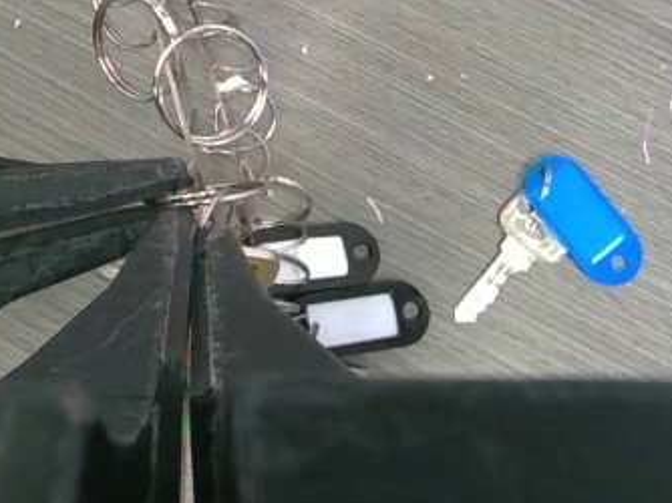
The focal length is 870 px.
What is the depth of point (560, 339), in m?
0.29
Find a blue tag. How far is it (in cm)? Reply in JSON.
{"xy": [590, 226], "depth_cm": 28.7}
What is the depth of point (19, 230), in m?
0.14
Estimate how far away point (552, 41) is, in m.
0.30
